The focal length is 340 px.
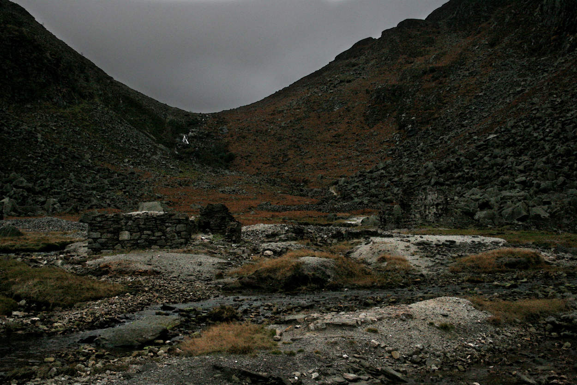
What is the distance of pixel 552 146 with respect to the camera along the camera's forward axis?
40.0m

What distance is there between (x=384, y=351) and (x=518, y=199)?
3418 cm

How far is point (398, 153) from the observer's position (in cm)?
7331

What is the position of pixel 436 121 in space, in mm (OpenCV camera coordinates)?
(34099, -16227, 77500)

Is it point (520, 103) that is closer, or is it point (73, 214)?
point (73, 214)

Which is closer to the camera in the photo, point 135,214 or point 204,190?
point 135,214

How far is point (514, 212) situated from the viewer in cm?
3416

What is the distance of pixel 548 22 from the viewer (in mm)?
78250

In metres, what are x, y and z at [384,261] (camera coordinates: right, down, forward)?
(6.71, 4.85, 23.62)

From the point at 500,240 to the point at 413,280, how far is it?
12932 millimetres

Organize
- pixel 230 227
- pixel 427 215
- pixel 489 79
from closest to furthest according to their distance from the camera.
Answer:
pixel 230 227 < pixel 427 215 < pixel 489 79

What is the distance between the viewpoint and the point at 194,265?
20.9 m

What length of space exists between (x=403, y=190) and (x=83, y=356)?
47789 millimetres

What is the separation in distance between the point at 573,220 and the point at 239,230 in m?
30.0

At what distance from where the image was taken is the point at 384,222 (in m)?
39.9

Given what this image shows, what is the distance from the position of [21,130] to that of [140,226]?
168 ft

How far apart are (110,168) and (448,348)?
68.9m

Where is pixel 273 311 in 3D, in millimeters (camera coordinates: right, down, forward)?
(-599, 4891, 13906)

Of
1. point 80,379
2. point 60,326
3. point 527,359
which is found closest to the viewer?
point 80,379

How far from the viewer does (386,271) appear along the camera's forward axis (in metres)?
22.2

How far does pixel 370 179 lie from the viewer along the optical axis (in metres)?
63.4

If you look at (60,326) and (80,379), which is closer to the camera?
(80,379)

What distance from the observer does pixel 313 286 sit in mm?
18562
